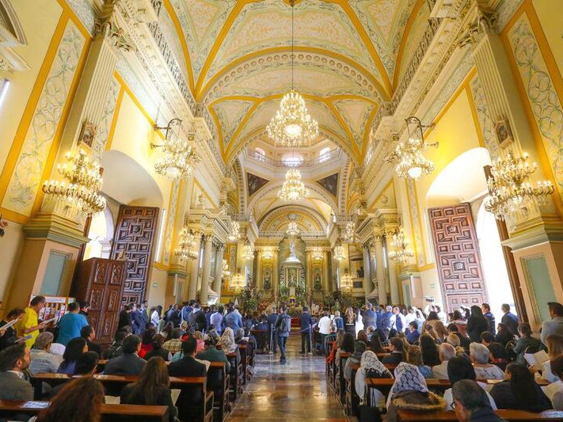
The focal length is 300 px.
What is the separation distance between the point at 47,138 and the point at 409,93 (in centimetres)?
813

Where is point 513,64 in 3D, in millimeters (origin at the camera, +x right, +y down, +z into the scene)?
(3828, -2414, 4813)

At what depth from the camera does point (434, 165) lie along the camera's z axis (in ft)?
23.1

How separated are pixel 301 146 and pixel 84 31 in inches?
631

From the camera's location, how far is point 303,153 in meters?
20.8

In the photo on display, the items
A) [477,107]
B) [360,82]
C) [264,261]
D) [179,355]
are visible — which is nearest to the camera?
[179,355]

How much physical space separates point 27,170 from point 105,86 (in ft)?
7.06

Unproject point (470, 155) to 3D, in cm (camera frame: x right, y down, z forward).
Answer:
(391, -114, 604)

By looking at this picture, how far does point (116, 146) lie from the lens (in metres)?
6.16

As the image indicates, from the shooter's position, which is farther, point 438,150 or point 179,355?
point 438,150

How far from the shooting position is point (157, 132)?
792cm

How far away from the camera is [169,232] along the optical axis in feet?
27.5

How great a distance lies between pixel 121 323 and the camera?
5902 mm

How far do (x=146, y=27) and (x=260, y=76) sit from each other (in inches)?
208

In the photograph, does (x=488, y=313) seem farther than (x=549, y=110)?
Yes

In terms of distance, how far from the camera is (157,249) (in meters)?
7.81

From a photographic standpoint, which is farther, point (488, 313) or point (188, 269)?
point (188, 269)

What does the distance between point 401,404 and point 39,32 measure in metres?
6.19

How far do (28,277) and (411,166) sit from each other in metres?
7.21

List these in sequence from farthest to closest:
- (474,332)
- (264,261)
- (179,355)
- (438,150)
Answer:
(264,261), (438,150), (474,332), (179,355)

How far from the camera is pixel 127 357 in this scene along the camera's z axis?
274 centimetres

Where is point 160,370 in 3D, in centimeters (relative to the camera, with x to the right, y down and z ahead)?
(-84, 111, 208)

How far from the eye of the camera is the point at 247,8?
872 cm
